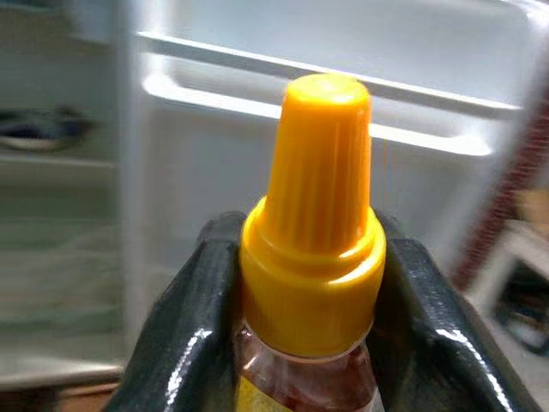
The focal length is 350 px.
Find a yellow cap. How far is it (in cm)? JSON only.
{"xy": [313, 251], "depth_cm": 6.0}
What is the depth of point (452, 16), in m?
0.354
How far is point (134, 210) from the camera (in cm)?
37.3
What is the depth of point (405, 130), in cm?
35.2
